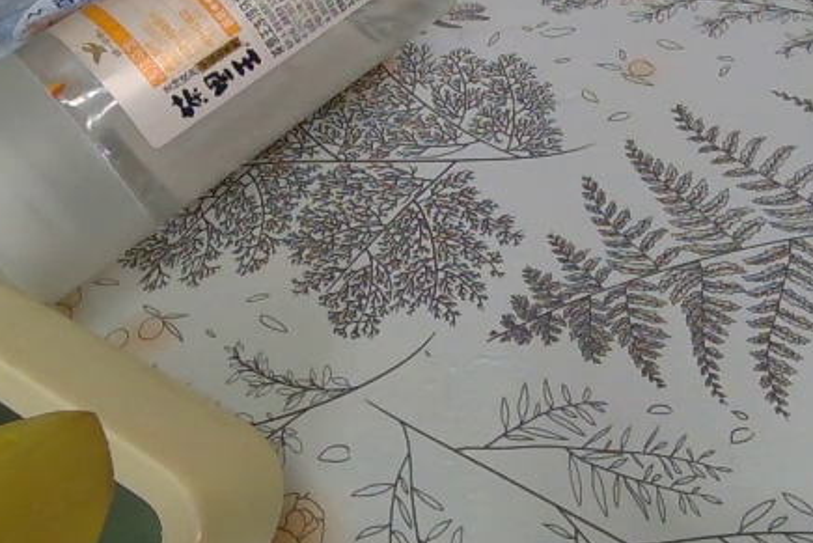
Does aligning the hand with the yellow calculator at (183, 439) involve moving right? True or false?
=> false
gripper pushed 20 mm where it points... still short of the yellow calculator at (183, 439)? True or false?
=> true
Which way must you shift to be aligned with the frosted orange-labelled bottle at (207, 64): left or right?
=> left
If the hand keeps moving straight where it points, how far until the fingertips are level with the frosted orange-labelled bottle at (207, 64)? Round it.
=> 0.11 m
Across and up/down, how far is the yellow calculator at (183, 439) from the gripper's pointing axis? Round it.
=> left 0.06 m, down 0.04 m
